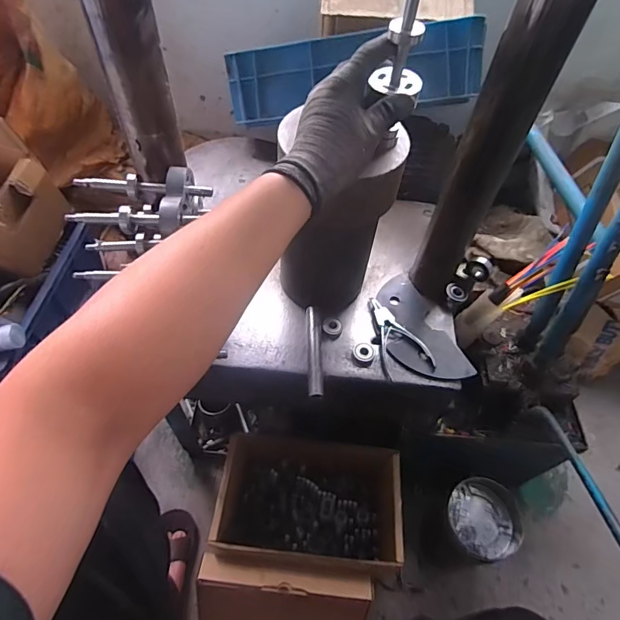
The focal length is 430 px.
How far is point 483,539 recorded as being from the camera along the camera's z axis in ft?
2.39

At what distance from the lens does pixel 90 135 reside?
1.05 metres

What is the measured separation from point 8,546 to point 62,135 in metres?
1.06

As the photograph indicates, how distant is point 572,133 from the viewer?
1064 millimetres

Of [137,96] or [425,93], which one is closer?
[137,96]

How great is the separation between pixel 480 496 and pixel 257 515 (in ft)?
1.39

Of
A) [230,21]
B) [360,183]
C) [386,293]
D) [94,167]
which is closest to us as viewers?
[360,183]

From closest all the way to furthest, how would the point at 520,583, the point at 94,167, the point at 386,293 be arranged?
the point at 386,293
the point at 520,583
the point at 94,167

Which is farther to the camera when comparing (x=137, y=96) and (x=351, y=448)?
(x=351, y=448)

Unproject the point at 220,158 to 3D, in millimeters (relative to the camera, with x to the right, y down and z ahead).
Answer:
(-175, -295, 830)

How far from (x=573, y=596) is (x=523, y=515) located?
0.519 feet

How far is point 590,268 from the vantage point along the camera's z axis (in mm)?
542

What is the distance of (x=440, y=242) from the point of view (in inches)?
23.83

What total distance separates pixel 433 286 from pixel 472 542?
1.455 ft

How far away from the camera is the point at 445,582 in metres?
0.85

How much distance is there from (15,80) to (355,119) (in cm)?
94.0

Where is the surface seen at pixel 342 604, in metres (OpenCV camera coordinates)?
(0.060, 0.548, 0.792)

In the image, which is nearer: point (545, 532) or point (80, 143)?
point (545, 532)

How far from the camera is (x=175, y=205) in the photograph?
467 mm

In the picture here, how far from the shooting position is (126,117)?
0.47 metres

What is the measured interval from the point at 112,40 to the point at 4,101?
75.2 centimetres

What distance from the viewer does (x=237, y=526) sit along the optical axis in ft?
2.69

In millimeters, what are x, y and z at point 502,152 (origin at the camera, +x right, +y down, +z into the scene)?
(218, -179, 484)
